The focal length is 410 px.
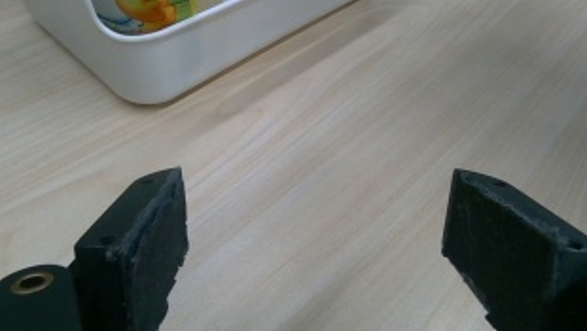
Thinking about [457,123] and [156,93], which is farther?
[457,123]

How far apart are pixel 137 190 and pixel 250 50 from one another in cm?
17.4

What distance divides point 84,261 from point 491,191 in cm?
7.9

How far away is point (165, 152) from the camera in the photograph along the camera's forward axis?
8.11 inches

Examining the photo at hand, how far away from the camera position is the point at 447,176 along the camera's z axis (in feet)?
0.719

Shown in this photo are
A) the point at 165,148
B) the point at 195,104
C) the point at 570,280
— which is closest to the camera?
the point at 570,280

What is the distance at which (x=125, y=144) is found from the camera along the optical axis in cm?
20.5

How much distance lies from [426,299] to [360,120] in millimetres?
105

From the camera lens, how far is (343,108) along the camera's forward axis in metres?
0.240

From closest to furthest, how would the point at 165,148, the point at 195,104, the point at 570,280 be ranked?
1. the point at 570,280
2. the point at 165,148
3. the point at 195,104

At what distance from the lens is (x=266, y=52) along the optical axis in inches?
10.37

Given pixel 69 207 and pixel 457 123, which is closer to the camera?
pixel 69 207

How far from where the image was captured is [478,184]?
3.54 inches

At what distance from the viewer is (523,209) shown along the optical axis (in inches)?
3.10

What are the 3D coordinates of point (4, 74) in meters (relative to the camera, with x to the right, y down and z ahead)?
(-0.162, -0.051, 0.225)

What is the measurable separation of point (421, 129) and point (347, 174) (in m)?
0.059

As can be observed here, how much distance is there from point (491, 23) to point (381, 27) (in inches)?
3.53

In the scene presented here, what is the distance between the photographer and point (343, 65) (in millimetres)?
265

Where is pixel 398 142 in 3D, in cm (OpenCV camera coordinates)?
(5.8, -1.3, 23.0)

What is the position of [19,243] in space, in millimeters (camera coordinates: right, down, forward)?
(-115, 33, 168)

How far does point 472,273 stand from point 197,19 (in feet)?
0.525

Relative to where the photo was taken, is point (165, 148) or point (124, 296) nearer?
point (124, 296)

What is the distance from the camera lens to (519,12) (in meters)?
0.330
